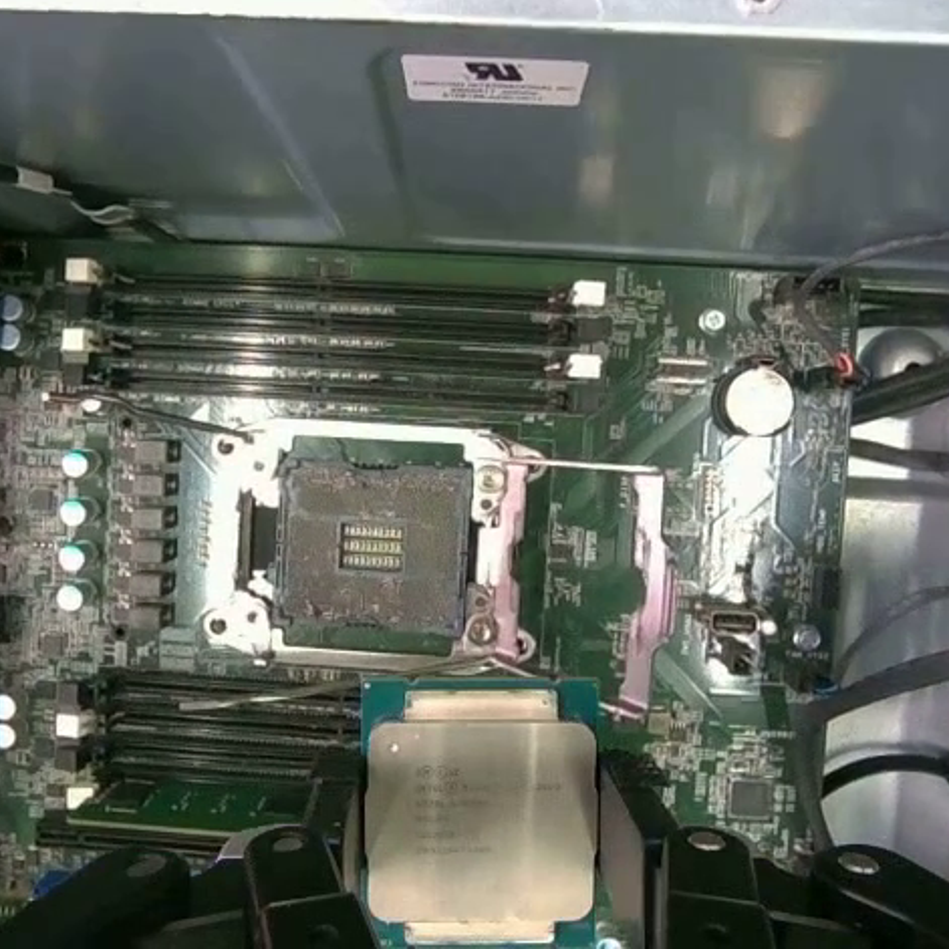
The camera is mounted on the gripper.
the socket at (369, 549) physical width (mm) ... 58
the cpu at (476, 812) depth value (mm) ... 144
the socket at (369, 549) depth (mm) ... 247
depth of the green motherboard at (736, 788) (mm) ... 248
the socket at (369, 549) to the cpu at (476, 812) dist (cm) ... 11.4
